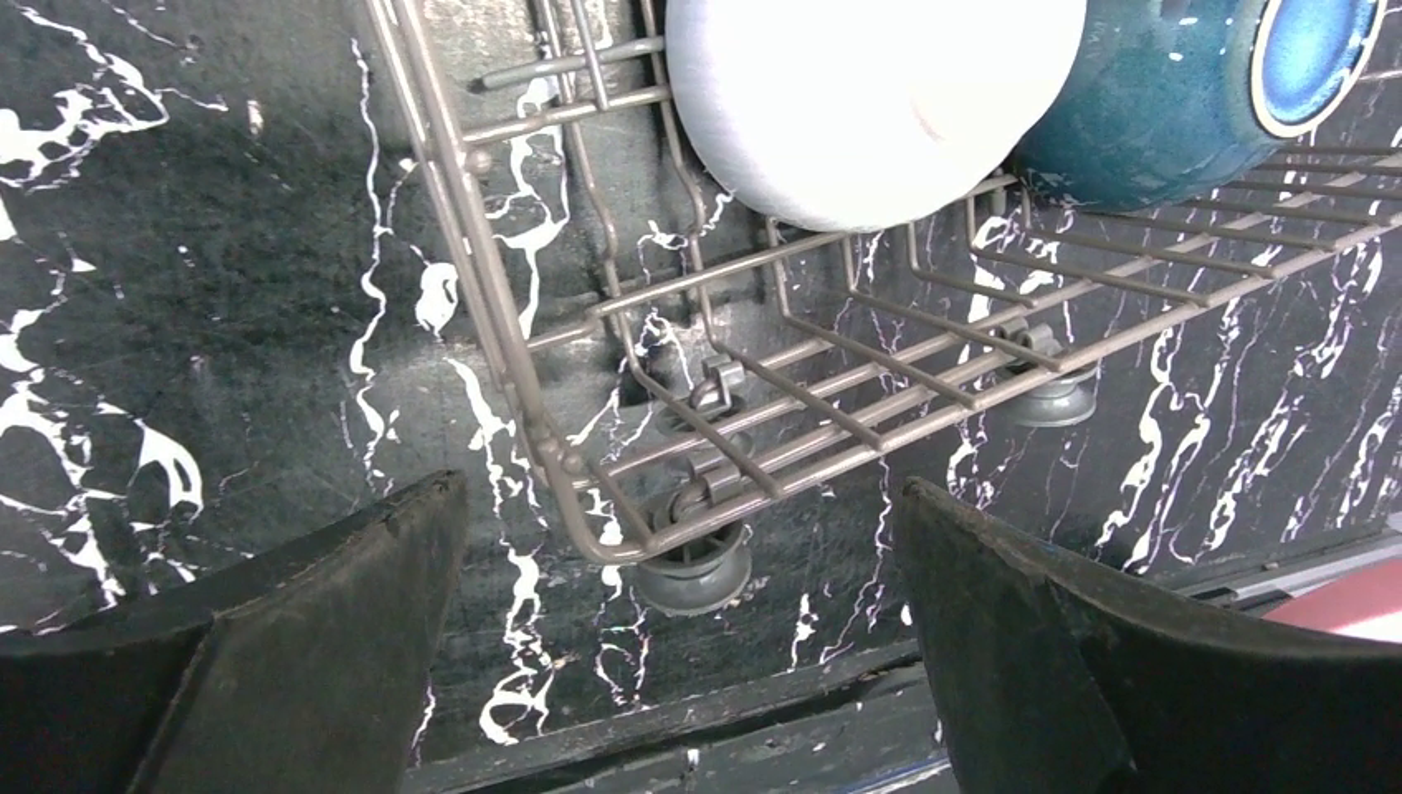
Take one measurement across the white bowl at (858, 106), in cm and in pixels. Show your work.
True size: about 9.7 cm
Opposite edges: (680, 115), (1040, 115)
Apparent size = 1040 - 680 = 360 px
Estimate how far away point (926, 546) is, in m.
0.130
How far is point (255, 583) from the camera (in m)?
0.087
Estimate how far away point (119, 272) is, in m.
0.180
